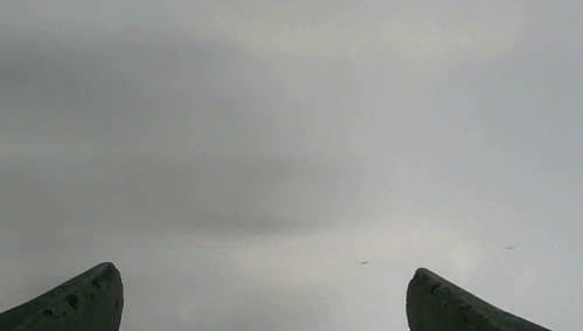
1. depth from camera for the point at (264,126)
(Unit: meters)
About 0.20 m.
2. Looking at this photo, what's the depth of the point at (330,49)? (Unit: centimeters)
Roughly 20 cm from the viewpoint.
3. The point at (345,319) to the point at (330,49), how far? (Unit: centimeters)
Looks like 11 cm.
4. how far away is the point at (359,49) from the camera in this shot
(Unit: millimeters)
The depth is 201 mm.
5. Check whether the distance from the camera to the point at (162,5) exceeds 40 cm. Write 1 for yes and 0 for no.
0
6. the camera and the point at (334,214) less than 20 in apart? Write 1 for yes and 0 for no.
1
